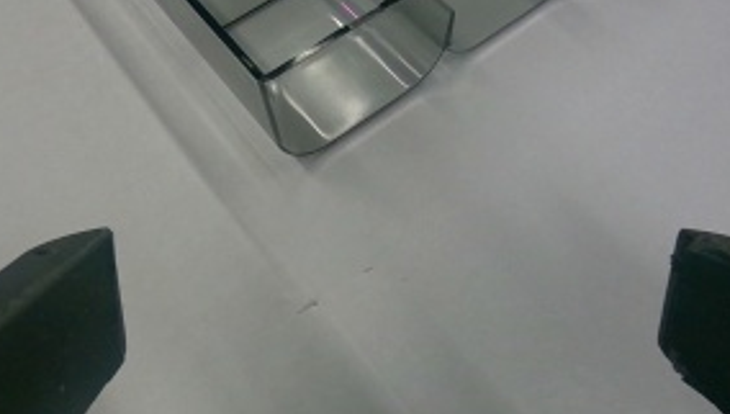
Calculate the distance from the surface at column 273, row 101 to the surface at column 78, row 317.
0.073 m

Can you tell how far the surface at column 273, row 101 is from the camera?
0.134 m

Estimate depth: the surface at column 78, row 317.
0.076 m

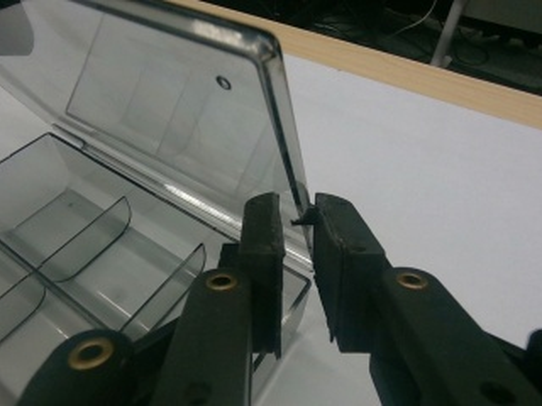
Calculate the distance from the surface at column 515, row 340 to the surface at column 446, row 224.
0.074 m

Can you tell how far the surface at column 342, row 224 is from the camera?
0.088 m

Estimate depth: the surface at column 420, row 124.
0.297 m

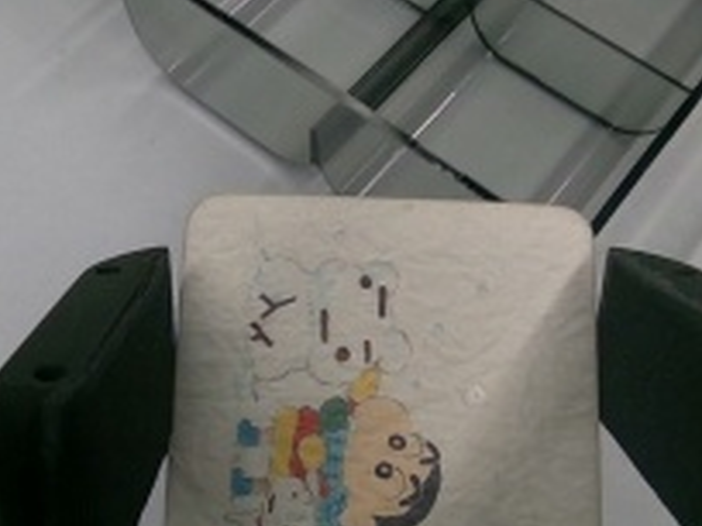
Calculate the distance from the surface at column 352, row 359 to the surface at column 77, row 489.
0.035 m

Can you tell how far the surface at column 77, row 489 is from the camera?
0.066 m

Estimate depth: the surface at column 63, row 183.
0.187 m

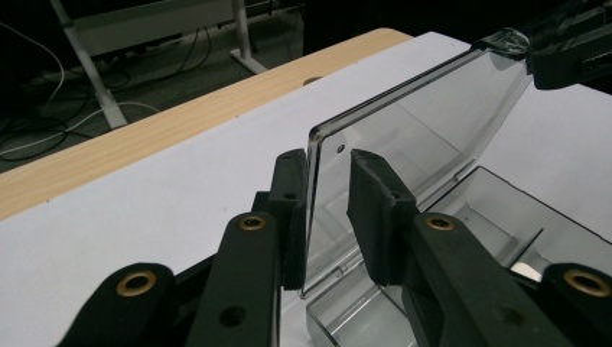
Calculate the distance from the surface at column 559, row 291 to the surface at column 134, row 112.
1.621 m

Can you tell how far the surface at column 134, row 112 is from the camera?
1.418 m

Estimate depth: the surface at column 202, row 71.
1.660 m

